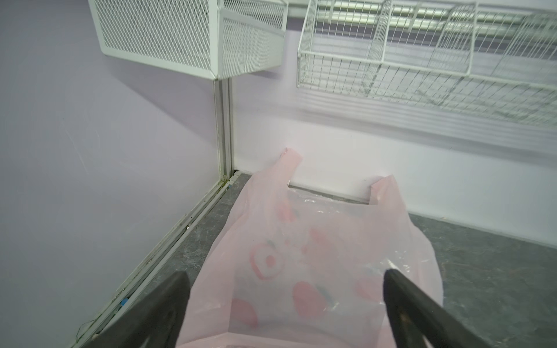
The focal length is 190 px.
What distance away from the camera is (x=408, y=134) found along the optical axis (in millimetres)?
449

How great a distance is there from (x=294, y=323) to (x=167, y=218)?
30.5 cm

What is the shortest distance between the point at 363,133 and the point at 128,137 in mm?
466

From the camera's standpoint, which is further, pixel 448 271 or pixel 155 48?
pixel 448 271

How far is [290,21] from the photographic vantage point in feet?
1.320

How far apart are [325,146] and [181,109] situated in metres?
0.339

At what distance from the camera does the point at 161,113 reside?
340mm

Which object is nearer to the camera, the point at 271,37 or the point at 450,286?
the point at 271,37

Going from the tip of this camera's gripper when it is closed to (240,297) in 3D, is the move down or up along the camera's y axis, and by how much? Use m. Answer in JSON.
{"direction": "down", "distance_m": 0.128}

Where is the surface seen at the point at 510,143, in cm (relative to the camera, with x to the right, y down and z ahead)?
(48.3, -5.4, 40.8)

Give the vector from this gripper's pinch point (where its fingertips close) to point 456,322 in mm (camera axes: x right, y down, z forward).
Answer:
(52, -9, -38)

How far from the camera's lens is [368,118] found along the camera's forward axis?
0.454m

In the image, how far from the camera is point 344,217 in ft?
1.472

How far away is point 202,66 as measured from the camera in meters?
0.193

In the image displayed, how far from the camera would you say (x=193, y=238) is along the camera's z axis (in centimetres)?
37.3

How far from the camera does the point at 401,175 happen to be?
1.616 feet

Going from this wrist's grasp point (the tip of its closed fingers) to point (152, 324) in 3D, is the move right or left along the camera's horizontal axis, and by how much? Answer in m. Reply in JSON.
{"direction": "left", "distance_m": 0.044}

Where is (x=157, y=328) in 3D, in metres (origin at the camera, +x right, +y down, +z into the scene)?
(-0.044, 0.053, 0.070)

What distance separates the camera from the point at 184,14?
0.582ft

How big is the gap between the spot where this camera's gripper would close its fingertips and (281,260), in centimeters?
27.5

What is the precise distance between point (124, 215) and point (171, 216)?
0.344 ft

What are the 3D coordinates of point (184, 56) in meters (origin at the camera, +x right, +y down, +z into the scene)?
(-0.095, -0.107, 0.193)

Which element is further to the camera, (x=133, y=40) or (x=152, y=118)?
(x=152, y=118)

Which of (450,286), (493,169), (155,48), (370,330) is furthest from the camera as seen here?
(493,169)

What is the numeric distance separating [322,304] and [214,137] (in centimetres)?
41.2

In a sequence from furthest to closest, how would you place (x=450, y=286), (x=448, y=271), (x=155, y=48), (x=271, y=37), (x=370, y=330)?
(x=448, y=271) > (x=450, y=286) > (x=271, y=37) > (x=370, y=330) > (x=155, y=48)

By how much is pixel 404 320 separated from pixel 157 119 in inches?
15.47
